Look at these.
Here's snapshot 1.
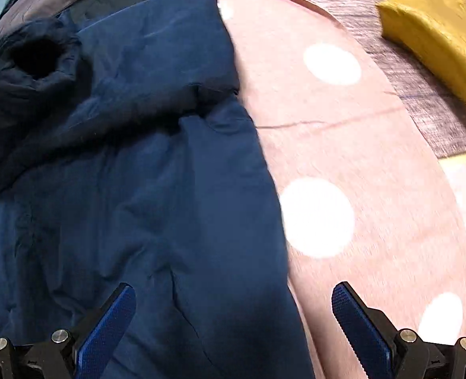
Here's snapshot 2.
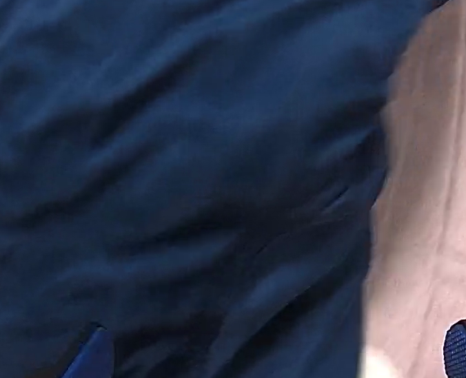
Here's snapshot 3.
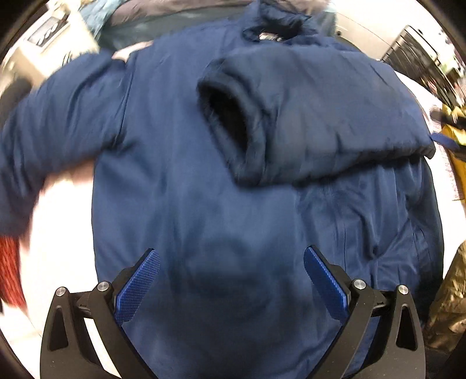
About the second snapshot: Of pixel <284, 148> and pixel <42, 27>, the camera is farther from pixel <42, 27>.
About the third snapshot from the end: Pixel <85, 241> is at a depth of 187 millimeters.
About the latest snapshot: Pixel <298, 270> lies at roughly 155 millimeters from the camera.
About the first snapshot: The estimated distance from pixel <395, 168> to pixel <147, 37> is 305 millimeters.
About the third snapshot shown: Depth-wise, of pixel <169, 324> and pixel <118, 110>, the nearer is pixel <169, 324>.
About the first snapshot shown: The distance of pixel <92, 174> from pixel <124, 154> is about 38 millimeters.
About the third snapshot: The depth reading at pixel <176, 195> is 162 millimeters.
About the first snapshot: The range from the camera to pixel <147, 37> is 228 millimeters.
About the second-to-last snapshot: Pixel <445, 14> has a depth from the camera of 261 millimeters.
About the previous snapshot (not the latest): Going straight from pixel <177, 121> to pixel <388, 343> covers 165 millimeters.
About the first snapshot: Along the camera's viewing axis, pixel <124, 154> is 217 millimeters out.
